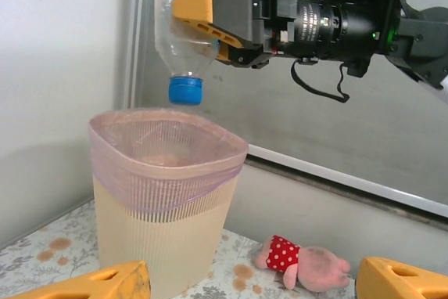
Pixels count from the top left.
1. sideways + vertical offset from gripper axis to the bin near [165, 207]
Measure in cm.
Left: 13.1 centimetres, then down: 19.8 centimetres
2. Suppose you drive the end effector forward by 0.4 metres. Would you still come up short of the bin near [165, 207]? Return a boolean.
False
